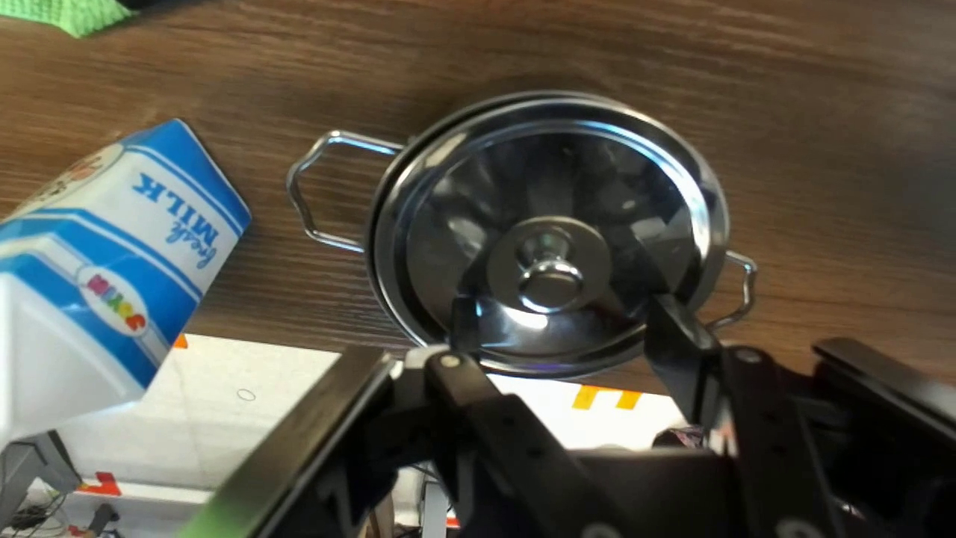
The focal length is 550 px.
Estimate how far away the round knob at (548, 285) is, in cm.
17.2
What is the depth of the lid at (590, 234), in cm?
16.8
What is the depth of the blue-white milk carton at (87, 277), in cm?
13.9
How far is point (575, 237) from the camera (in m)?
0.17
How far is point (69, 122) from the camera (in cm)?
17.9
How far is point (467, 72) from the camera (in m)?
0.17
